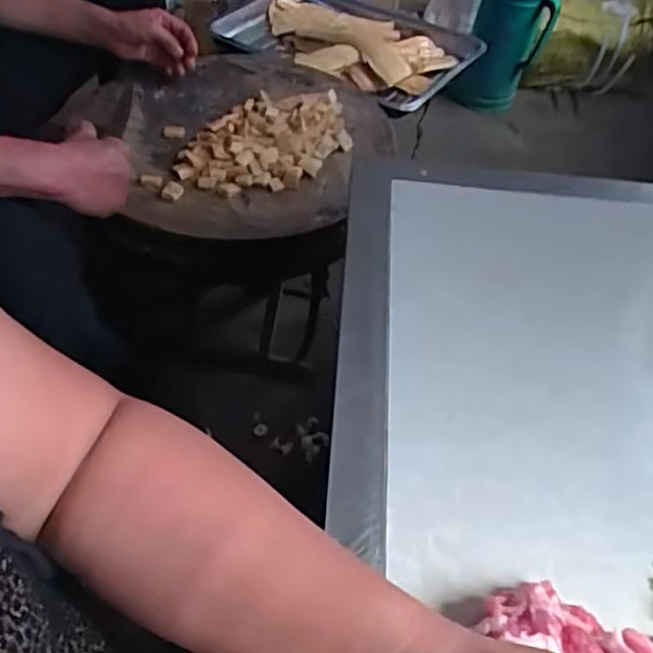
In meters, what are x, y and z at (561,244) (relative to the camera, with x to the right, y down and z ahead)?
(0.206, -0.072, 0.623)

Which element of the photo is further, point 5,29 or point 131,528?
point 5,29

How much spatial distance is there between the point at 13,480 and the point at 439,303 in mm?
362

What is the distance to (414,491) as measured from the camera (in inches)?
17.47

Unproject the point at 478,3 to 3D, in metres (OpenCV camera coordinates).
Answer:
(0.357, -0.770, 1.664)

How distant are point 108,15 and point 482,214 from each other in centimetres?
61.9

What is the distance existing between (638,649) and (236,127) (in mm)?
772

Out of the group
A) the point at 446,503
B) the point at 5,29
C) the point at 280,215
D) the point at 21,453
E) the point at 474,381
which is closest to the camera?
the point at 21,453

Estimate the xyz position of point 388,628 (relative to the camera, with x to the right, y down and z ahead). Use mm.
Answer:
(25, 125, 284)

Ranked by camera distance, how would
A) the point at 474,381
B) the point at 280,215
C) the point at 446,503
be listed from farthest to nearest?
1. the point at 280,215
2. the point at 474,381
3. the point at 446,503

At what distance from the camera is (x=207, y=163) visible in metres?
0.860

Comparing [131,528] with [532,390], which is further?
[532,390]

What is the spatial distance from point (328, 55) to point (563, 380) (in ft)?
2.583

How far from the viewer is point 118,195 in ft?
2.273

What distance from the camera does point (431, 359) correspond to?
0.520 metres

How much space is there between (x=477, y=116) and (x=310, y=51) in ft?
2.306

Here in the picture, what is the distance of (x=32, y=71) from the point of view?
96.8 cm

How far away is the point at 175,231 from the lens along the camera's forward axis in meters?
0.798

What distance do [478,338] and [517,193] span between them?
18.7cm

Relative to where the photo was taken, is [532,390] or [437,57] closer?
[532,390]

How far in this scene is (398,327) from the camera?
53.6 centimetres

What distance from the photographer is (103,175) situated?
0.677 metres

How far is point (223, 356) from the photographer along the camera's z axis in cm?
112.3
